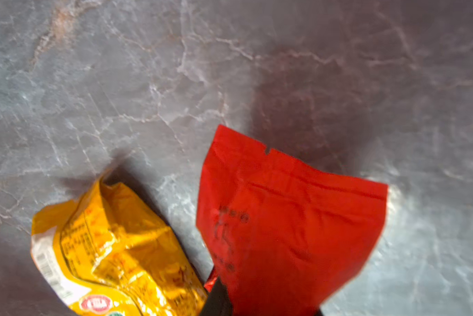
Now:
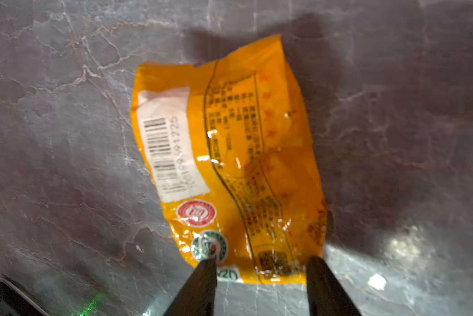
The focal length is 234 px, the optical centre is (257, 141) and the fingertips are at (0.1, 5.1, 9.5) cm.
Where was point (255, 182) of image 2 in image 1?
[111, 277]
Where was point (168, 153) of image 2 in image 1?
[52, 274]
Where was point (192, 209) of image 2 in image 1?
[91, 302]
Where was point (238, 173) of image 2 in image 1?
[93, 276]
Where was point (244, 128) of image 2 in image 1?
[84, 248]
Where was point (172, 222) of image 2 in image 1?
[85, 315]
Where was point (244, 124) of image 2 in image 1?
[83, 246]
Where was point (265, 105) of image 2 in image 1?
[93, 229]
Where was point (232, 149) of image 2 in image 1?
[81, 263]
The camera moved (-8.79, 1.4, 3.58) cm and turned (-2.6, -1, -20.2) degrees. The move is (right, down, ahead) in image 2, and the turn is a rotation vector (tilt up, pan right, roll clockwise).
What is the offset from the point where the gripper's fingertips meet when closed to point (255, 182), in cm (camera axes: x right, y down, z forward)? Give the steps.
In image 1: (111, 277)
Lens distortion: small
With the camera's turn undone = (111, 277) rotated by (2.6, 1, 20.2) degrees = (85, 206)
Parallax in x = 85 - 255 = -170 px
Pixels from centre = 85 - 257 = -172 px
Depth = (focal length · move right - pixels from centre · move ahead) / parallax = (234 · (-8.79) - (-172) · 3.58) / (-170) = (-2056.86 - (-615.76)) / (-170) = -1441.1 / (-170) = 8.5 cm
Right of the camera = (x - centre x) · depth / focal length = (255 - 257) · 8.5 / 234 = -0.1 cm
Down from the camera = (y - centre y) · depth / focal length = (182 - 141) · 8.5 / 234 = 1.5 cm
From the fingertips = (right, down, depth) - fingertips = (-0.1, 1.5, 8.5) - (0.1, 5.1, 9.5) = (-0.2, -3.6, -1.0) cm
Between the fingers? no
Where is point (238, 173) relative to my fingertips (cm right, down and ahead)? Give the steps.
In image 1: (93, 276)
Lens distortion: small
With the camera's turn undone = (93, 276) rotated by (2.6, 1, 20.2) degrees = (69, 199)
Parallax in x = 69 - 238 = -169 px
Pixels from centre = 69 - 257 = -188 px
Depth = (focal length · move right - pixels from centre · move ahead) / parallax = (234 · (-8.79) - (-188) · 3.58) / (-169) = (-2056.86 - (-673.04)) / (-169) = -1383.82 / (-169) = 8.2 cm
Right of the camera = (x - centre x) · depth / focal length = (238 - 257) · 8.2 / 234 = -0.7 cm
Down from the camera = (y - centre y) · depth / focal length = (173 - 141) · 8.2 / 234 = 1.1 cm
From the fingertips = (right, down, depth) - fingertips = (-0.7, 1.1, 8.2) - (0.1, 5.1, 9.5) = (-0.8, -4.0, -1.3) cm
Between the fingers? no
